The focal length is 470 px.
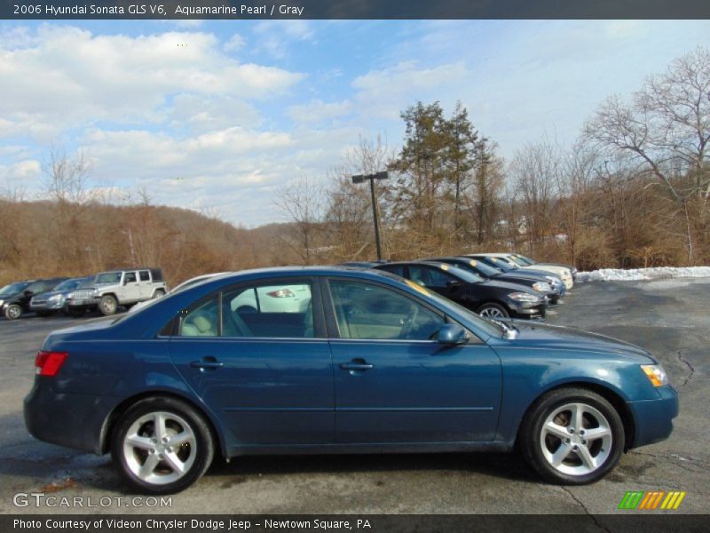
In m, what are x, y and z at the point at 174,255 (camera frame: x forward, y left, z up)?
(42.84, 16.39, 1.01)

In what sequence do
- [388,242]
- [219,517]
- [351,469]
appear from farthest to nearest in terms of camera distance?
1. [388,242]
2. [351,469]
3. [219,517]

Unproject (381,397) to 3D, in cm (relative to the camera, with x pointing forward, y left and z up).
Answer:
(330, -18, -91)

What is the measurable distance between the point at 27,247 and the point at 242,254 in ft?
59.8

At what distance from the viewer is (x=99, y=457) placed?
4.06m

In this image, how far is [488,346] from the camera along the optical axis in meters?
3.38

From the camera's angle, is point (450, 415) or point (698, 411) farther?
point (698, 411)

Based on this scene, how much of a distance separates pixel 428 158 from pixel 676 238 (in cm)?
1794

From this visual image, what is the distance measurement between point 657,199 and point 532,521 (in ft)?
107

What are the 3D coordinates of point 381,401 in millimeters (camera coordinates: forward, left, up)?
(3301, -183, -946)

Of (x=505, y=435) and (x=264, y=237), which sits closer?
(x=505, y=435)

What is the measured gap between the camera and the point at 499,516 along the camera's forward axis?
115 inches

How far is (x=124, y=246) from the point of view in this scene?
41.3 meters

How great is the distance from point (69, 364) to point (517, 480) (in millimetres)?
3324

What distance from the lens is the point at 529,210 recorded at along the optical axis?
3319 centimetres

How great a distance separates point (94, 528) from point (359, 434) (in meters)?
1.78

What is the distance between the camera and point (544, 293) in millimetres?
11500

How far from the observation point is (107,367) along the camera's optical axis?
3.35 meters

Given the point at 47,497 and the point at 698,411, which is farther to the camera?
the point at 698,411

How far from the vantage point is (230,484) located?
11.4ft

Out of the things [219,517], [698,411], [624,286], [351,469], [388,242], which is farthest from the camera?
[388,242]

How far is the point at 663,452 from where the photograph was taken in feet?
12.4

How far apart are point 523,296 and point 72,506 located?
8.24 m
